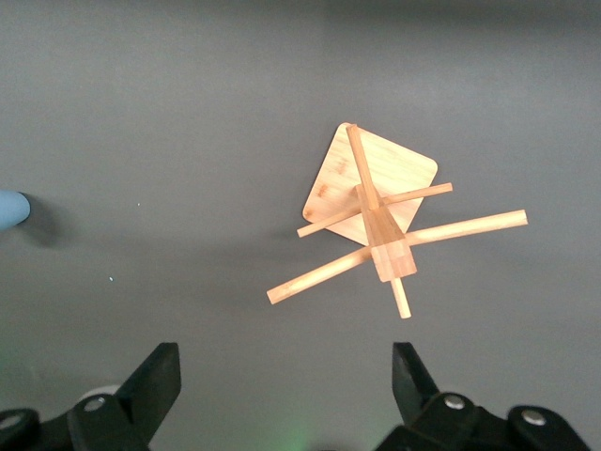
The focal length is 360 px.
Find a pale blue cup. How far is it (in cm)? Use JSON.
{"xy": [15, 209], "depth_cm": 60.0}
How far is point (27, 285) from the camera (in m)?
0.669
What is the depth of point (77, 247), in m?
0.642
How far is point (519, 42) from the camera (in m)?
0.503
